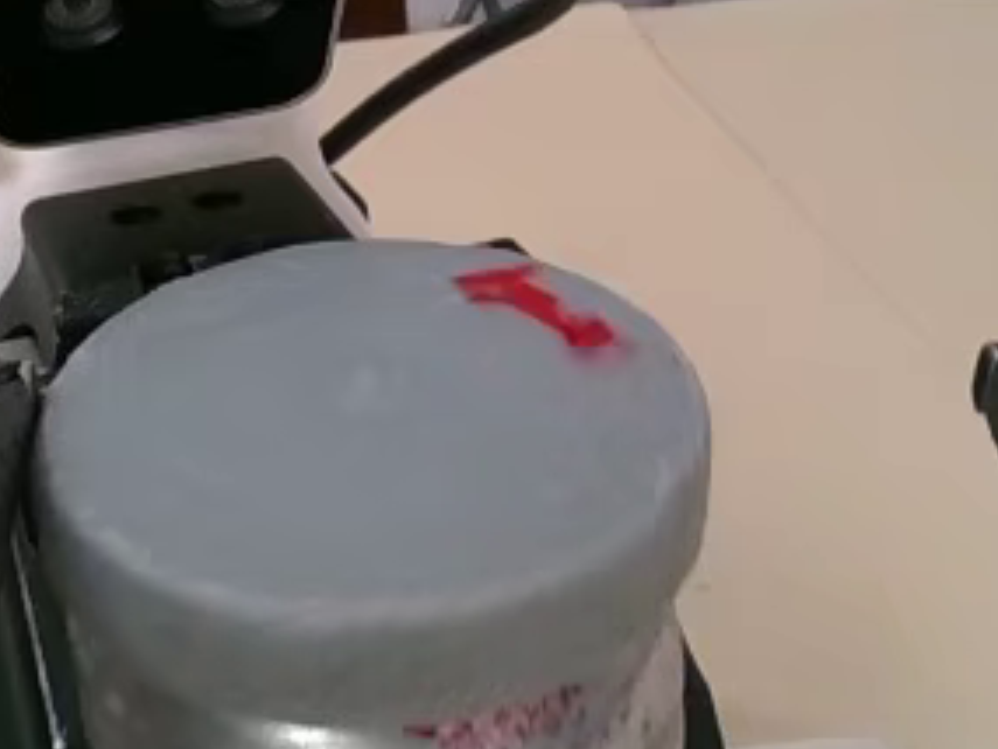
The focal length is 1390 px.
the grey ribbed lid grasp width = 45 mm.
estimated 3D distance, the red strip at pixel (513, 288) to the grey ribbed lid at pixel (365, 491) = 27 mm.
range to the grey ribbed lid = 91 mm.
